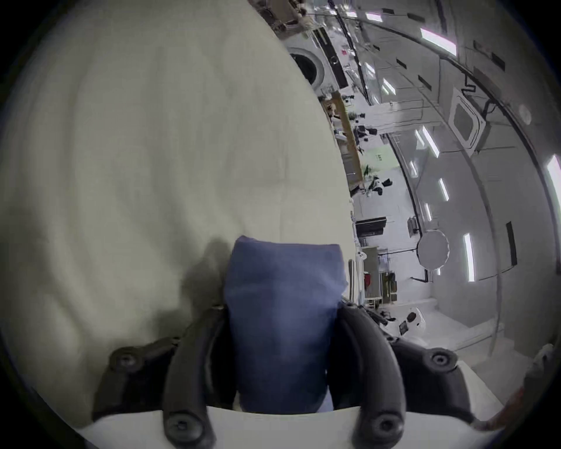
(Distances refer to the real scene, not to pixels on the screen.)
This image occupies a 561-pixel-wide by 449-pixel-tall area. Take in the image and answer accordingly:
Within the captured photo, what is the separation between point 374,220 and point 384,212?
0.530 meters

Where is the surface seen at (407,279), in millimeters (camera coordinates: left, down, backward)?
(-4084, 1759, -4169)

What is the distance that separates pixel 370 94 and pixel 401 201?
15.711 feet

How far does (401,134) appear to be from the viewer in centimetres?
555.8

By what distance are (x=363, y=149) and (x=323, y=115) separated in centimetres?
420.9

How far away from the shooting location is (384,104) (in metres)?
4.642

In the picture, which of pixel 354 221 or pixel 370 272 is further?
pixel 370 272

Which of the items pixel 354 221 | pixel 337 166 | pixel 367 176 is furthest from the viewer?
pixel 367 176

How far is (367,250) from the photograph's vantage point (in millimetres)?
3392

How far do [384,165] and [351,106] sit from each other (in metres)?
3.129

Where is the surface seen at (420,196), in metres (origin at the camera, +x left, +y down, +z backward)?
(-5.140, -1.061, -4.666)

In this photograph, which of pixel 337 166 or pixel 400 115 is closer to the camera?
pixel 337 166

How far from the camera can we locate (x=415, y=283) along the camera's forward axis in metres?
4.025

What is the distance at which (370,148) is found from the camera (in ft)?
15.432

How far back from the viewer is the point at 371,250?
3.344 meters

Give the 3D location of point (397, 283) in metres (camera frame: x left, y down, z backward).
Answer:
(-3.741, 1.885, -4.256)

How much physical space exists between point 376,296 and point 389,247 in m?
2.482

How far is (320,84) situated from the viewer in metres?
1.006

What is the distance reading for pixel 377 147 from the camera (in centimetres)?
464.6

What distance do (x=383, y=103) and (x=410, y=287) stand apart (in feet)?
22.790

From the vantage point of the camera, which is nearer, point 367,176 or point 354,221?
point 354,221

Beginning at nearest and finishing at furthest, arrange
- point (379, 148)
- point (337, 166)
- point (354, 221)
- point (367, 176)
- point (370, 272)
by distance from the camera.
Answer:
1. point (337, 166)
2. point (354, 221)
3. point (370, 272)
4. point (367, 176)
5. point (379, 148)

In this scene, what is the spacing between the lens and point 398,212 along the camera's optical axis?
4.778 m
